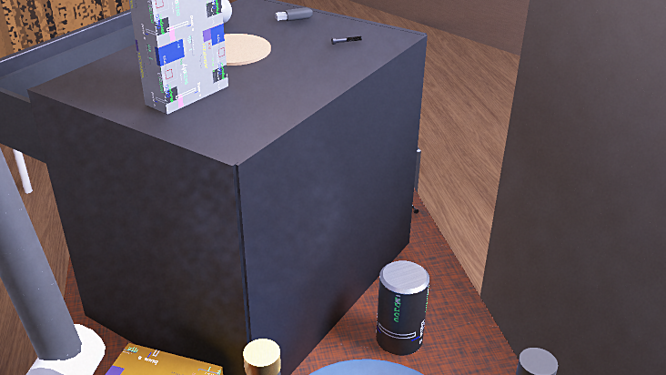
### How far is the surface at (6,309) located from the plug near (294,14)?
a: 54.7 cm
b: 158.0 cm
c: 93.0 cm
b

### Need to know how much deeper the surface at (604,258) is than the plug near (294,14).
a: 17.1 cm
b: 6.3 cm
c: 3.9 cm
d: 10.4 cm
a

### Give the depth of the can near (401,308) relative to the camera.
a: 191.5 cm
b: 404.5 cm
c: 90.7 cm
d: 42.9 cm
c

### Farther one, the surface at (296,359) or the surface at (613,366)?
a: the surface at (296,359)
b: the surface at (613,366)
b

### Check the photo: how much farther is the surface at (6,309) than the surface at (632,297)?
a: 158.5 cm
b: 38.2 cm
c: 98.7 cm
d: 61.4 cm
c

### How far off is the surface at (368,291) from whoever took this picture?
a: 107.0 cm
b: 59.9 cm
a

